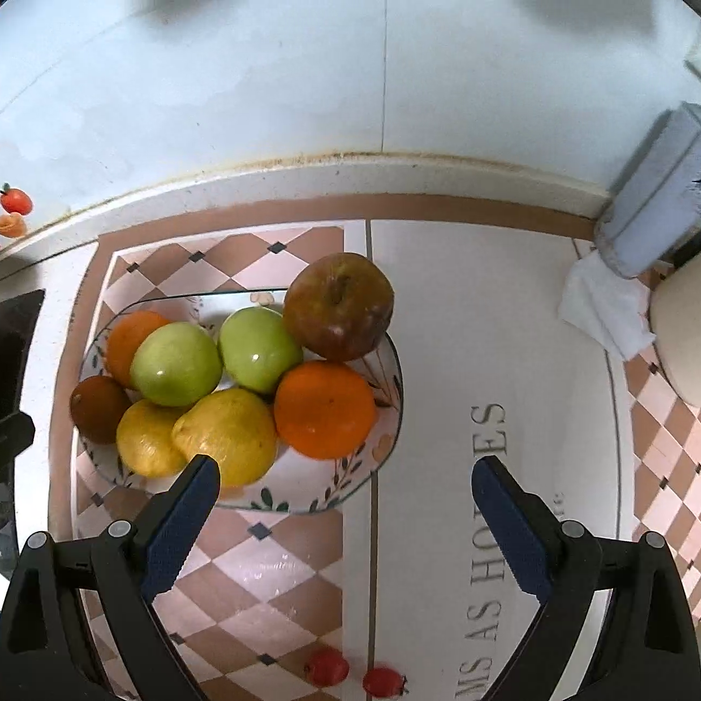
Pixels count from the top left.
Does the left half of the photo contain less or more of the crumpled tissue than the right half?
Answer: less
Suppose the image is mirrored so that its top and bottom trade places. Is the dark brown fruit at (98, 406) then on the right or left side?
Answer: left
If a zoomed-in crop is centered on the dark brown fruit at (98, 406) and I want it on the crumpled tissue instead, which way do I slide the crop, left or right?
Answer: right
